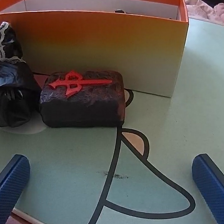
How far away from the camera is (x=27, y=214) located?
0.11 meters

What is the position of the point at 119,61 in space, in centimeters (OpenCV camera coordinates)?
(0.6, -4.5, 16.8)

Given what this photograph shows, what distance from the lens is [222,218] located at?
0.07 meters

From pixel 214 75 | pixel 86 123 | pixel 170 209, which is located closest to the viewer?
pixel 170 209

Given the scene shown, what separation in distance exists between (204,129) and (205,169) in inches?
2.51

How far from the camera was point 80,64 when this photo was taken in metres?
0.18

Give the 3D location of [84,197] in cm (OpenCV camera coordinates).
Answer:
(-1.9, 5.9, 12.0)

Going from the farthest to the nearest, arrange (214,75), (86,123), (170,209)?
(214,75) > (86,123) > (170,209)

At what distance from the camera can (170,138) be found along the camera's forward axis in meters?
0.15

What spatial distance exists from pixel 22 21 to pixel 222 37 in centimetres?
31.3

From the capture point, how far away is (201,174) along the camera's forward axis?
110 millimetres

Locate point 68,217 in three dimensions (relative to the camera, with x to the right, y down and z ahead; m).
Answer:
(-0.028, 0.070, 0.110)

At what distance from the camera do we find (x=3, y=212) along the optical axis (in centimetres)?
7.7

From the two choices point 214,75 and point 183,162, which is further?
point 214,75

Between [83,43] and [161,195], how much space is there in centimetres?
13.7

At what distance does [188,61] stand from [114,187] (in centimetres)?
18.7

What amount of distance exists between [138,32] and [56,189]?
13.2 cm

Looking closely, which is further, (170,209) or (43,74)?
(43,74)

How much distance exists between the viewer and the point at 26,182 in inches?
4.43

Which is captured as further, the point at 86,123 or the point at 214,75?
the point at 214,75

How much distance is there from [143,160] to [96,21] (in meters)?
0.11

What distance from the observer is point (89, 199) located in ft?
0.39

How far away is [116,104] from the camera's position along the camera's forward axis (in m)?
0.14
